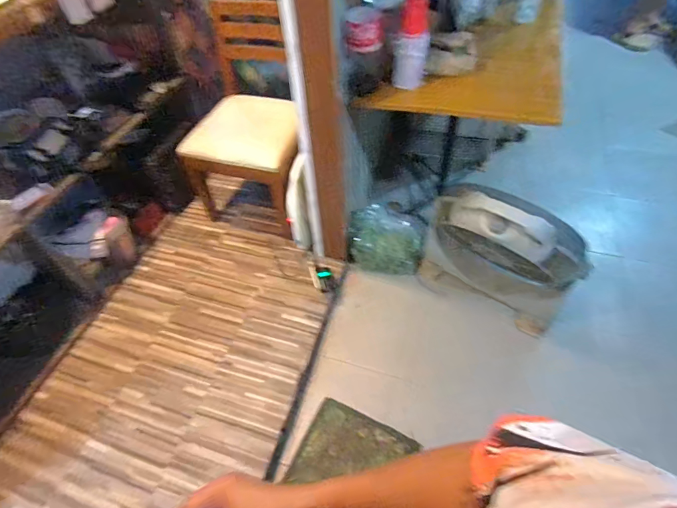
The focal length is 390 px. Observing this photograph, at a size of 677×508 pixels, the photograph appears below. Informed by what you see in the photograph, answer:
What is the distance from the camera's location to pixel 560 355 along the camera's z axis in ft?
4.949

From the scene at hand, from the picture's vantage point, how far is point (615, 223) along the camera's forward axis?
7.136 ft

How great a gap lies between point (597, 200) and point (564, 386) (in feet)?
3.894

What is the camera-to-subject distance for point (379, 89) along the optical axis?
1.284 meters

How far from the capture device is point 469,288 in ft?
5.374

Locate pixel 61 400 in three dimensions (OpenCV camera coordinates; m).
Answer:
(-0.952, 0.503, 1.311)

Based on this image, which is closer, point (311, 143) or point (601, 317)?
point (311, 143)

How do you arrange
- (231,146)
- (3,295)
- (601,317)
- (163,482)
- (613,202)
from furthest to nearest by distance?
(613,202), (231,146), (601,317), (3,295), (163,482)

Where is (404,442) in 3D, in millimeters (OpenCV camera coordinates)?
(206, 593, 1241)

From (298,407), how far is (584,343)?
3.523 ft

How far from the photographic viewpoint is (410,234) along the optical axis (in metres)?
1.653

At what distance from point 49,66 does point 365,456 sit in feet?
5.912

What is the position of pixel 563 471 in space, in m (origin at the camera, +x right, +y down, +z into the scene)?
(0.150, 0.145, 0.267)

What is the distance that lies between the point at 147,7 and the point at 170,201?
807 millimetres

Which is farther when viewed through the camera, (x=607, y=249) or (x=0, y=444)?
(x=607, y=249)

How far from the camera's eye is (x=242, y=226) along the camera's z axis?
1807 millimetres

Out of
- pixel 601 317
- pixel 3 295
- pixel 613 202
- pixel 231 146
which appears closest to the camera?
pixel 3 295

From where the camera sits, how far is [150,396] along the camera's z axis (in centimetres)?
133.2

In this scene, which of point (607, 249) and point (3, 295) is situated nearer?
point (3, 295)

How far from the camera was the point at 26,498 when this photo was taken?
1106 mm

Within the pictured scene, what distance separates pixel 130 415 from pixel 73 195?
90.7cm

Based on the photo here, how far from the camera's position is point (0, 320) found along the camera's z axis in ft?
4.207

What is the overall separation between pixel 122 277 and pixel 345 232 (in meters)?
0.960
